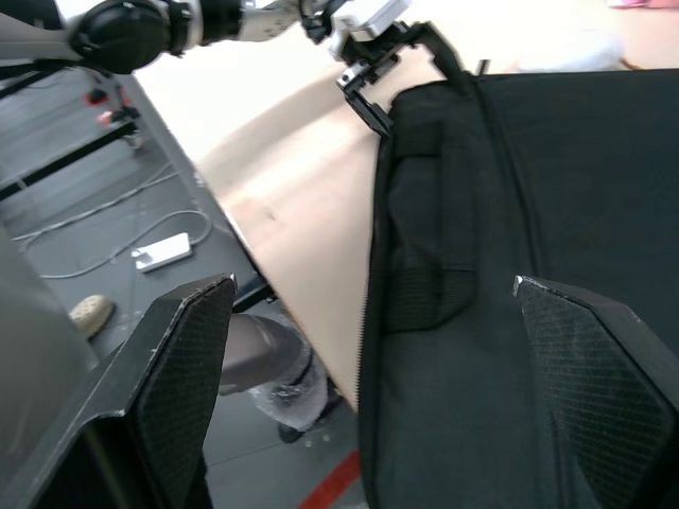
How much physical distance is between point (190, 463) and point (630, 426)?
0.241ft

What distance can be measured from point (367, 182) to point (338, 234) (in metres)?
0.059

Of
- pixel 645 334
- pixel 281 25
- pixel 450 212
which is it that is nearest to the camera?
pixel 645 334

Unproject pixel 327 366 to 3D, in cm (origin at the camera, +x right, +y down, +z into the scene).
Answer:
(-0.7, 6.9, 25.1)

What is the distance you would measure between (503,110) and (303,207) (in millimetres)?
179

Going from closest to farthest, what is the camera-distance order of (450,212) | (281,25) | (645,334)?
(645,334) → (450,212) → (281,25)

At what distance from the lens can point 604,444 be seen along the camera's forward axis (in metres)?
0.071

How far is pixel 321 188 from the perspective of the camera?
355 millimetres

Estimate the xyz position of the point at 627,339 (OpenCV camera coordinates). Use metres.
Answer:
(0.048, 0.015, 0.068)

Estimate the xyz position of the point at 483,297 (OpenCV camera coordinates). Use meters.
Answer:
(0.090, 0.029, 0.258)

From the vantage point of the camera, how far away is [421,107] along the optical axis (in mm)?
356

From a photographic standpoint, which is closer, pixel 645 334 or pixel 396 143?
pixel 645 334

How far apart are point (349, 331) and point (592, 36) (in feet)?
1.303

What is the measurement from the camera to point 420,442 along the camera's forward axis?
0.704 ft

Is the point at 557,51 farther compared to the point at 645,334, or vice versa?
the point at 557,51

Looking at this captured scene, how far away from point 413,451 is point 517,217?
16.8 cm

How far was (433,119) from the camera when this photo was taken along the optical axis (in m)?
0.344

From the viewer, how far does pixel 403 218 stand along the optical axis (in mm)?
300

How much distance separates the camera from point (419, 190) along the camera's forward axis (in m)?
0.310

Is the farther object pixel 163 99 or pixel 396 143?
pixel 163 99

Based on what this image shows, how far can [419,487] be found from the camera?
203 millimetres

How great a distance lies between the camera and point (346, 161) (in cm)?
37.0

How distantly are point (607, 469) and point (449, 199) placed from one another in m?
0.244
